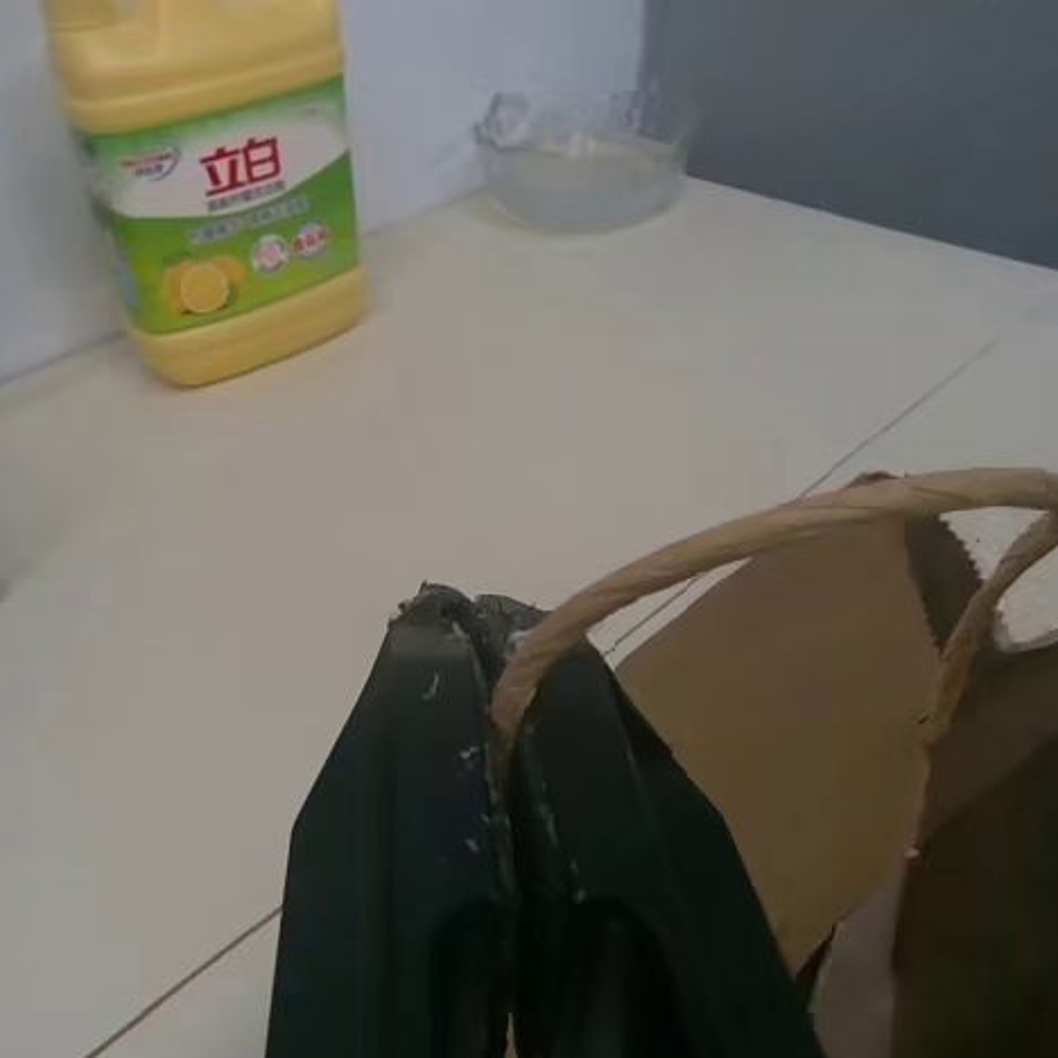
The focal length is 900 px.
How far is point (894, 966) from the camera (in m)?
0.22
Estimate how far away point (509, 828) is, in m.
0.07
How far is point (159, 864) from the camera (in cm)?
29.3
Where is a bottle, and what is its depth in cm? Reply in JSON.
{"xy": [204, 102], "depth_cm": 43.0}
